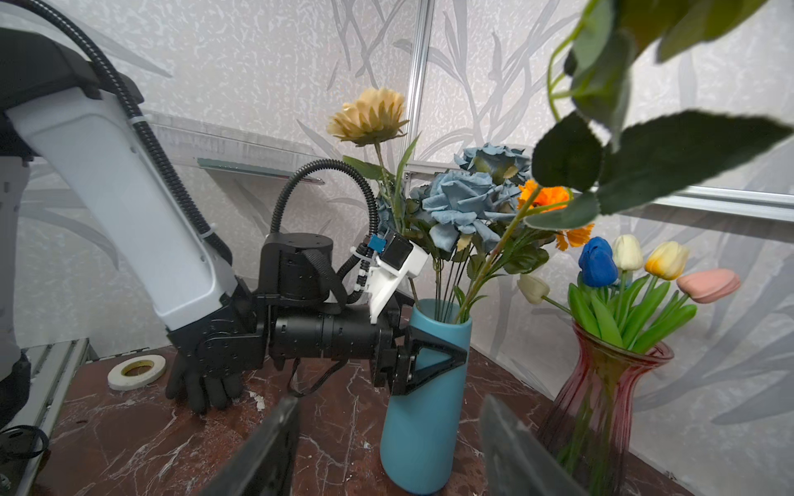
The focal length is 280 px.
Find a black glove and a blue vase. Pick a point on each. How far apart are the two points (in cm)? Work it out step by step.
Black glove: at (205, 388), depth: about 44.1 cm
Blue vase: at (423, 414), depth: about 32.3 cm
Difference in the image plane: about 33.1 cm
Depth difference = 44.1 - 32.3 = 11.8 cm
Straight-line distance = sqrt(difference in the image plane^2 + depth difference^2) = sqrt(33.1^2 + 11.8^2) = 35.1 cm
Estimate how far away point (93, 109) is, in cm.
19.1
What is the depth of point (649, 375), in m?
0.467
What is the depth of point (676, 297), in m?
0.339
